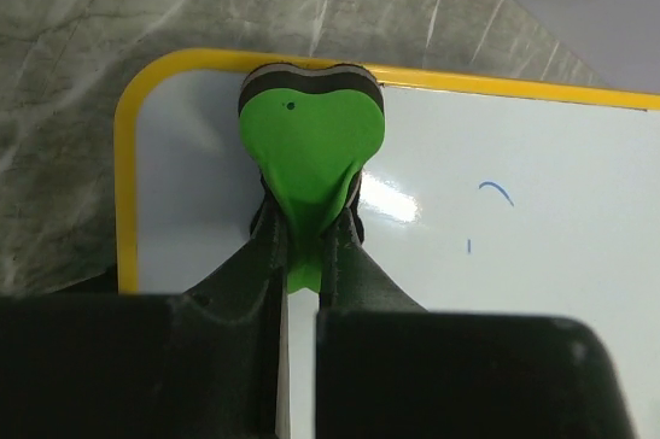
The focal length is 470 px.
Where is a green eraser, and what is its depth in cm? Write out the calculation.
Pixel: (310, 126)
Edges: (311, 69), (311, 290)
Size in pixels = 290 - 69 = 221 px
True size ≈ 5.9 cm
Distance from the camera = focal length * true size / size in pixels = 470 * 5.9 / 221 = 12.5 cm
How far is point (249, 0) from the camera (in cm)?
18.9
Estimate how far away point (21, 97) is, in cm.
14.1
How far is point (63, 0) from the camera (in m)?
0.14
